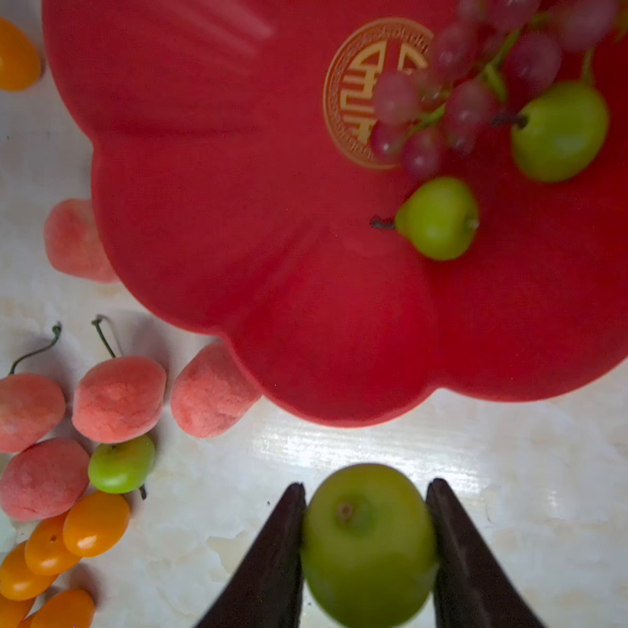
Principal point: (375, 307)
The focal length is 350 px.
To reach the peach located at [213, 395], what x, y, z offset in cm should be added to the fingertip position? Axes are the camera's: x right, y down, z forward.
(-6.9, -0.8, 6.9)
